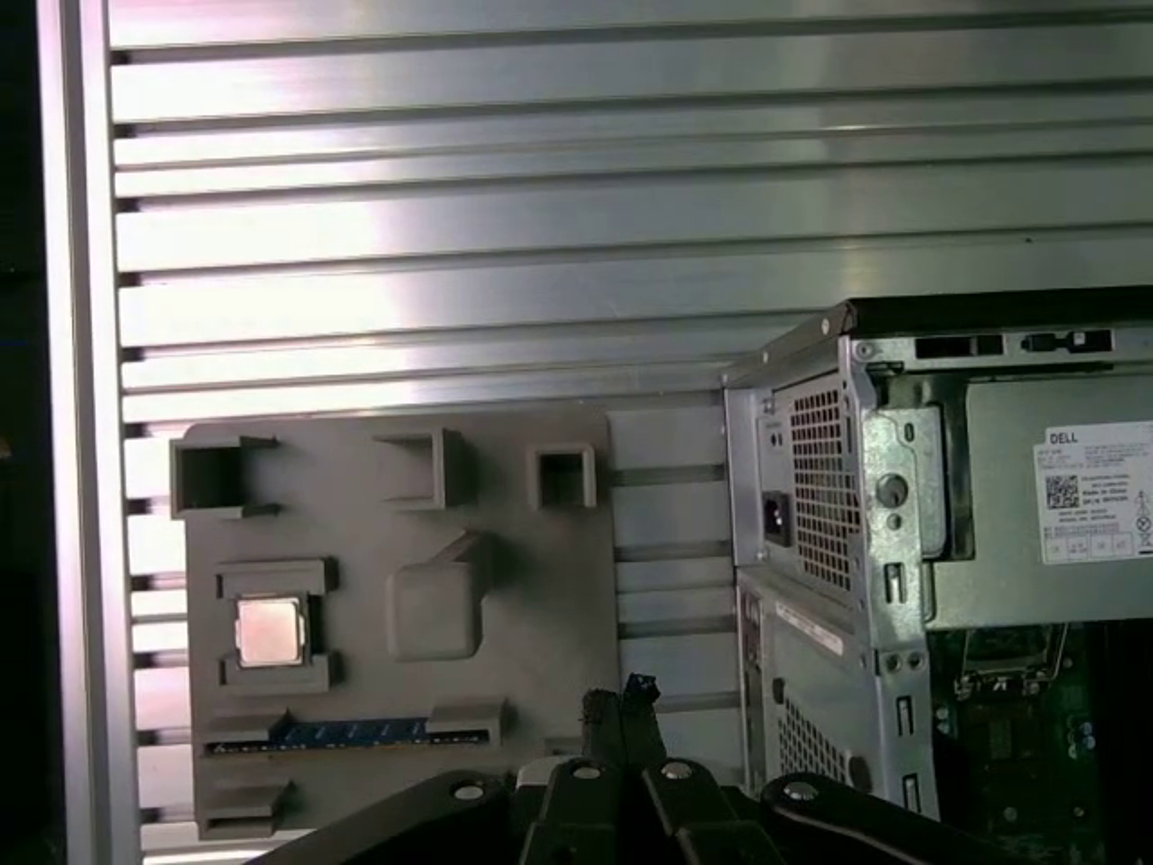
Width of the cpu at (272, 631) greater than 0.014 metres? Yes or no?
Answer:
Yes.
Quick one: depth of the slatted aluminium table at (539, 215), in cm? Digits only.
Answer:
38.0
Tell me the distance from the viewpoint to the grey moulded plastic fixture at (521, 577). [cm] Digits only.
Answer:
36.8
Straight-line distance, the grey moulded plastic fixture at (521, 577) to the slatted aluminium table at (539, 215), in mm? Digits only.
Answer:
191
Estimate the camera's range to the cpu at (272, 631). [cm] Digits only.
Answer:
35.0
